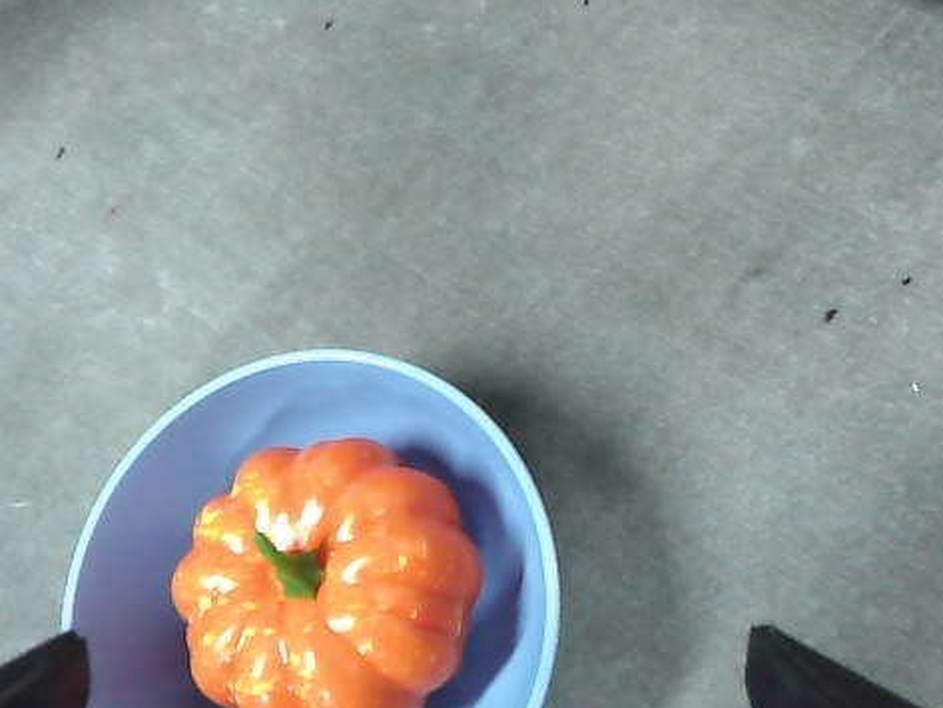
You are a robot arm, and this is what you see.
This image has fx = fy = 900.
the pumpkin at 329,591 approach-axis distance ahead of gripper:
87mm
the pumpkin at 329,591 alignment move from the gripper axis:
left: 21mm; down: 41mm
